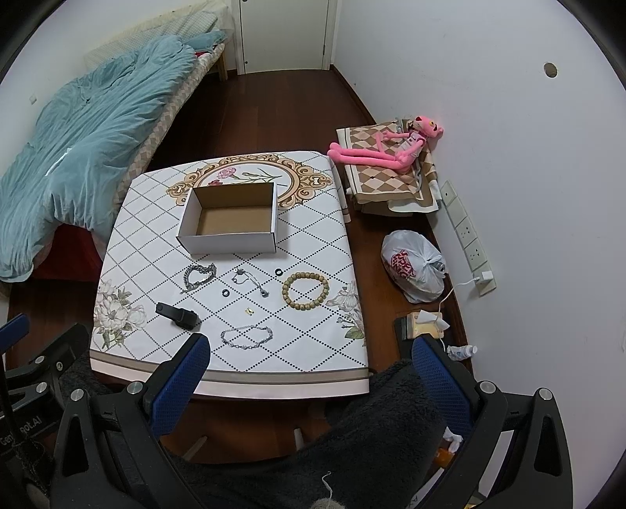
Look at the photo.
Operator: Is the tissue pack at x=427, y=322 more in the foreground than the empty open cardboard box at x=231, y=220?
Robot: No.
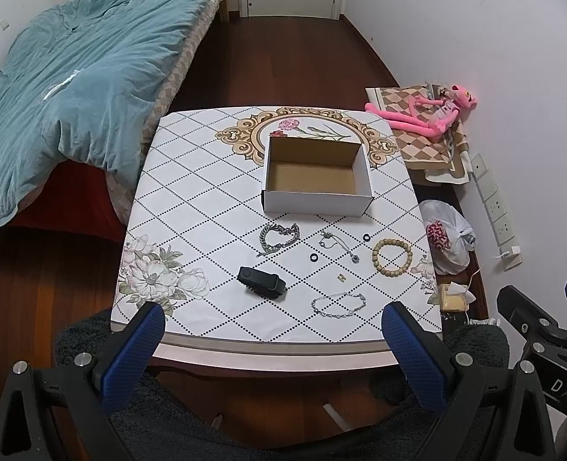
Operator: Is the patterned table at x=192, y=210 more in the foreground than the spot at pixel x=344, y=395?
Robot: Yes.
